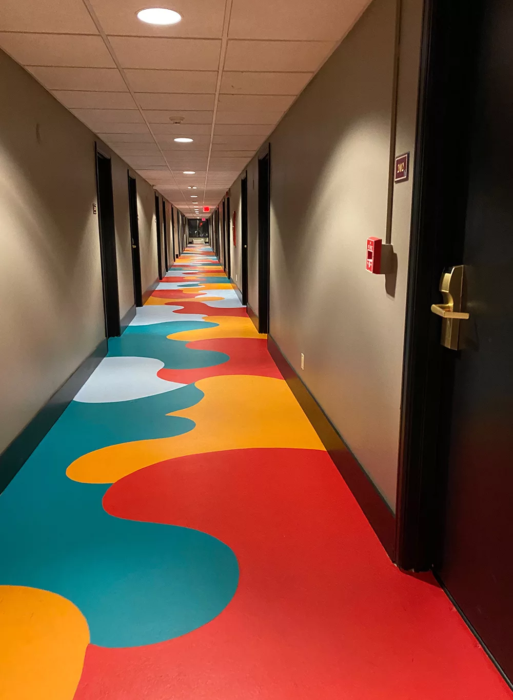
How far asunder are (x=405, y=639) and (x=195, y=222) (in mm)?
51067

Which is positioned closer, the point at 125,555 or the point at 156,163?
the point at 125,555

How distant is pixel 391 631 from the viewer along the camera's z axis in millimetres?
1943

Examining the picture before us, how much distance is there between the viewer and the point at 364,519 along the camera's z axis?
271cm

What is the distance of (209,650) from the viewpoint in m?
1.85

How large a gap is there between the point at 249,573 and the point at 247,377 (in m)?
3.10

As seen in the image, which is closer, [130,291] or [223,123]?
[223,123]

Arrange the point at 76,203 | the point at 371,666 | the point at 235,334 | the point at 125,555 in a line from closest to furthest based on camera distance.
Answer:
the point at 371,666, the point at 125,555, the point at 76,203, the point at 235,334

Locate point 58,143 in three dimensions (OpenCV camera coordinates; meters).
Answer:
(-1.75, -1.83, 4.50)

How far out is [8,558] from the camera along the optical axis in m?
2.38

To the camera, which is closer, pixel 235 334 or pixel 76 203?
pixel 76 203

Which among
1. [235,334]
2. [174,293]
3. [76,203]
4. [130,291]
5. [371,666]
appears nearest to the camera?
[371,666]

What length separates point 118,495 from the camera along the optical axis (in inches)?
116

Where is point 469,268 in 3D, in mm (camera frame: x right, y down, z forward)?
(796, -305, 1900)

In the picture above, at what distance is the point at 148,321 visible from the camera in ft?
28.2

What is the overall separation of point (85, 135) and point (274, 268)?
2548 millimetres

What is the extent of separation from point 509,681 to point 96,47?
150 inches

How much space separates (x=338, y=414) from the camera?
3.30 metres

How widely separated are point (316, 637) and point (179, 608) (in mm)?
557

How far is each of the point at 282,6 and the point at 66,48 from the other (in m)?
1.45

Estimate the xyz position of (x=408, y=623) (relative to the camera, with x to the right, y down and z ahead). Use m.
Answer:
(0.59, 1.07, 1.98)

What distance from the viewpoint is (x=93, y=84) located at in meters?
3.93

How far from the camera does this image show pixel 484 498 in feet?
6.03
